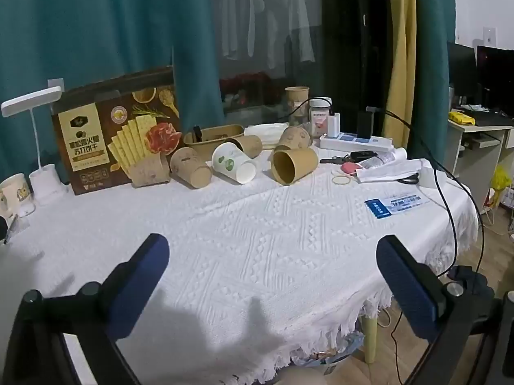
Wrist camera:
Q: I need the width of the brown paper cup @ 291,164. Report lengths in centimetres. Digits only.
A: 6
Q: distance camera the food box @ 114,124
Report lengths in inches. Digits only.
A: 20
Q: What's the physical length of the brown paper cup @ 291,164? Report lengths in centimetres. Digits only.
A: 10
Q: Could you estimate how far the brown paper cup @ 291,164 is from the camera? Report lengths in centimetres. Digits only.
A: 52
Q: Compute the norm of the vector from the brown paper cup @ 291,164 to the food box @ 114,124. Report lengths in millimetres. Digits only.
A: 418
